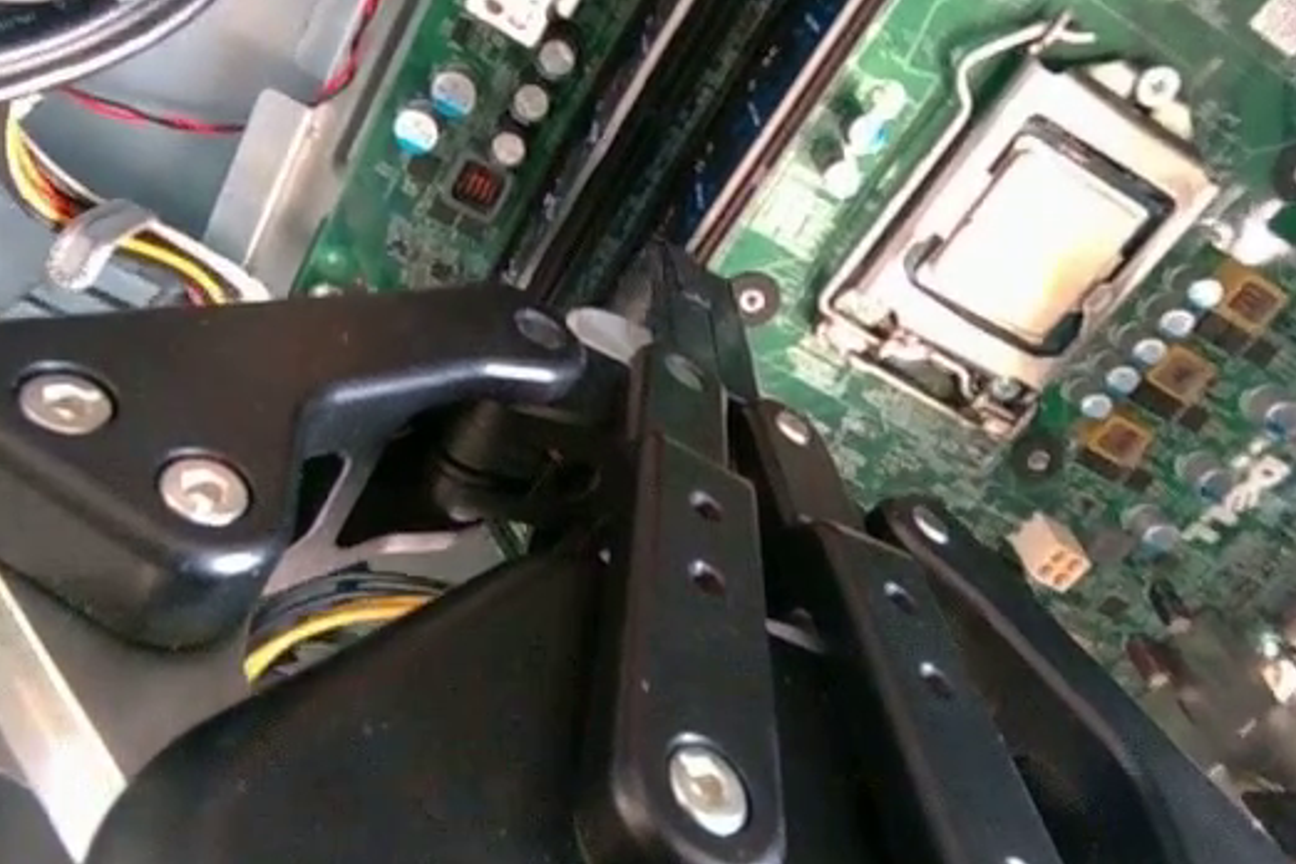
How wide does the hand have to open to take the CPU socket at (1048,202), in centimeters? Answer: Close to 6.7 cm.
